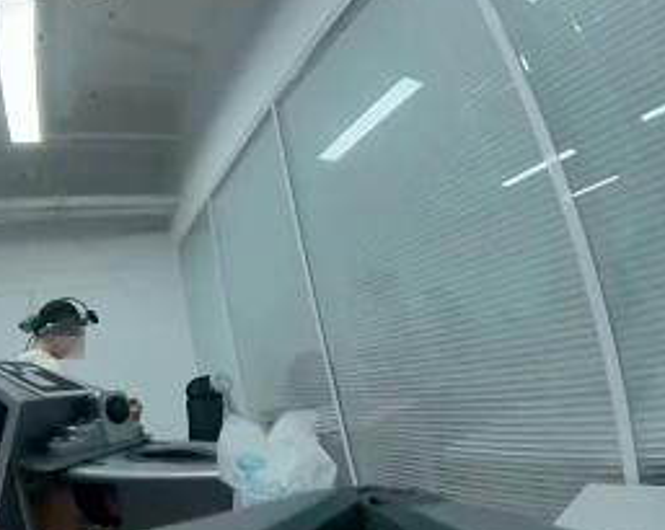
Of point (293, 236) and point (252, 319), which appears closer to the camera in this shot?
point (293, 236)

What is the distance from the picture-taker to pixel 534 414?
844 millimetres

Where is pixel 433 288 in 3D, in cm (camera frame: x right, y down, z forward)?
(29.3, 6.6, 110.1)

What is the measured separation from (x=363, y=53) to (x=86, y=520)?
1436 mm

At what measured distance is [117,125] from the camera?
3.231 metres

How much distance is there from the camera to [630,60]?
0.615 meters

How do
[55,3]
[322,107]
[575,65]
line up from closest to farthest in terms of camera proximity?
1. [575,65]
2. [322,107]
3. [55,3]

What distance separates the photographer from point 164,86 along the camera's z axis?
2.982 metres

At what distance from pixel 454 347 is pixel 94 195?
3.454m

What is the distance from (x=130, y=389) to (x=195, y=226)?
1472mm

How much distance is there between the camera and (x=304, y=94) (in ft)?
5.263

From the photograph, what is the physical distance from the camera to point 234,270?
2.368 meters

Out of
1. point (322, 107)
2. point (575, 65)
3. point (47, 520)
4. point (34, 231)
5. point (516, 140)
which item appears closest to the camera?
point (47, 520)

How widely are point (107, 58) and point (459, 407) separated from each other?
10.646 ft

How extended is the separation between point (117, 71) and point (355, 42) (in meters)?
2.363

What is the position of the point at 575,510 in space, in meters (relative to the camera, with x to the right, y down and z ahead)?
(0.479, 0.487, 0.603)

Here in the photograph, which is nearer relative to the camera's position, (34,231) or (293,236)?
(293,236)

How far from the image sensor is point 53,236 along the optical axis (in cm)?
310.2

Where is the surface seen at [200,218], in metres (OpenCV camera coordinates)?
(-0.977, -0.349, 2.822)

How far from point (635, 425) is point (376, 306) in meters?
0.847

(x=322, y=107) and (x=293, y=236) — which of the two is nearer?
(x=322, y=107)

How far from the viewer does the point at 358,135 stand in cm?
132.7

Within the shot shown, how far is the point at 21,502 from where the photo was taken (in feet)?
0.472
